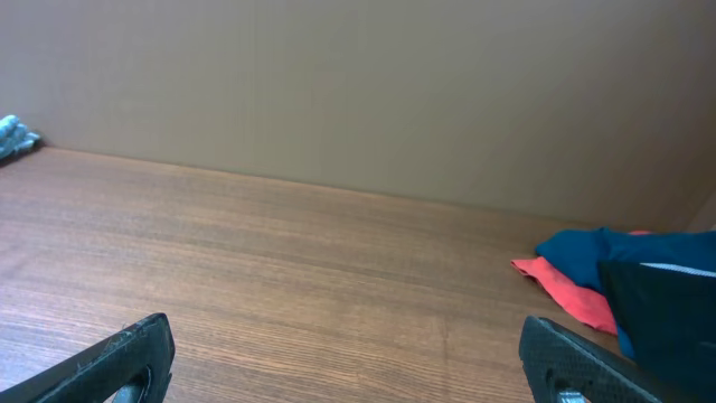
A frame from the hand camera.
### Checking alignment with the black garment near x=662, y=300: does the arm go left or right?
right

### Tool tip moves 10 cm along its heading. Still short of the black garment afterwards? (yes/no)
yes

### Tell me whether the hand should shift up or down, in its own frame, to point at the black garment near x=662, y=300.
down

